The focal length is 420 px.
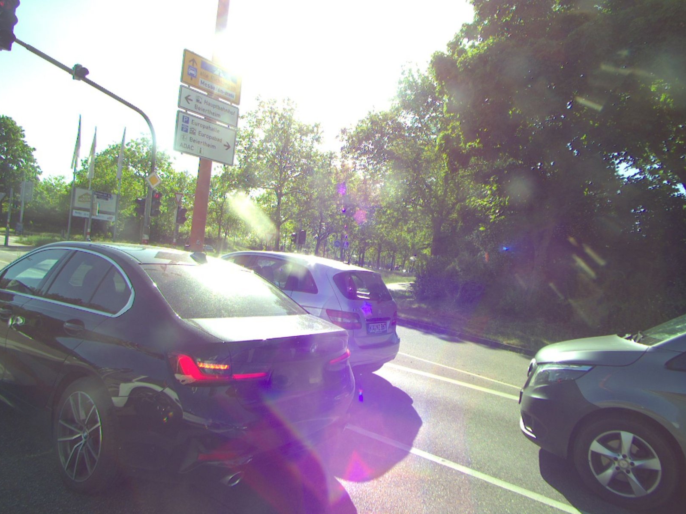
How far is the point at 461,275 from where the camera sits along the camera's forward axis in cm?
1585

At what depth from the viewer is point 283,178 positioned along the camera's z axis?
3914 cm

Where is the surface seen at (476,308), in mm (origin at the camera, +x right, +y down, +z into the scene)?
(4789, 1779, 15096)

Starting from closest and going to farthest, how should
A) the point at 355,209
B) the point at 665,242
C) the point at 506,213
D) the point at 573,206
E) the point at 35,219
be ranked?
the point at 573,206 < the point at 506,213 < the point at 665,242 < the point at 355,209 < the point at 35,219

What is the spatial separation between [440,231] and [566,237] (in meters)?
18.6

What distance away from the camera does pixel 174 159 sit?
4103 cm

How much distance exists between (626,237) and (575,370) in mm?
14133

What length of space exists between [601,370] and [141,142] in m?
43.9

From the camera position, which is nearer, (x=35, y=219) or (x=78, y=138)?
(x=78, y=138)

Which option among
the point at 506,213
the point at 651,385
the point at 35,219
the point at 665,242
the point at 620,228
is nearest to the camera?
the point at 651,385

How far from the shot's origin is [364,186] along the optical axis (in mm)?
34358

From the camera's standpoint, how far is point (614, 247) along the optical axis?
1517 centimetres

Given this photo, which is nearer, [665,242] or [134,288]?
[134,288]

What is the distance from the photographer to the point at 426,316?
14305 millimetres

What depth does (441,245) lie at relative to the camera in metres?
32.7

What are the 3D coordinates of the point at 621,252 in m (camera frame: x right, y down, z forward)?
(9.76, -0.14, 14.75)

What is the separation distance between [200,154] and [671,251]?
15.2 meters

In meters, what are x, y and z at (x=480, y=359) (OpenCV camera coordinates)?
(2.95, 2.11, 8.96)

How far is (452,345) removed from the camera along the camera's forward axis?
34.2 ft

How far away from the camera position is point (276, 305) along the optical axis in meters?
3.21

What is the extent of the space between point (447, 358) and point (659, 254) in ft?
34.9

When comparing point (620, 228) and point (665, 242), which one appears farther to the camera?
point (620, 228)

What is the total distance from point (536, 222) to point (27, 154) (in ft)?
217
